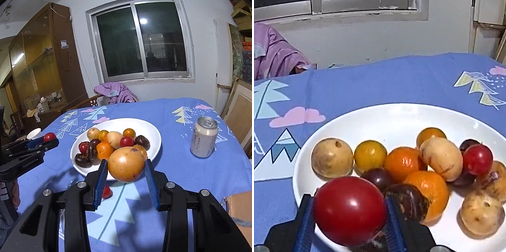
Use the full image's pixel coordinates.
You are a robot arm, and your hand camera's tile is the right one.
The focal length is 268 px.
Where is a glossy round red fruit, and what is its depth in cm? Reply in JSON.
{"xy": [351, 211], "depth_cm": 10.4}
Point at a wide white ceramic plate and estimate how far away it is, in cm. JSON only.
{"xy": [505, 242], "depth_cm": 18.7}
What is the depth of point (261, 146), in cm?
36.1
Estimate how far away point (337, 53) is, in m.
1.350
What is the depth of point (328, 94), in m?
0.465
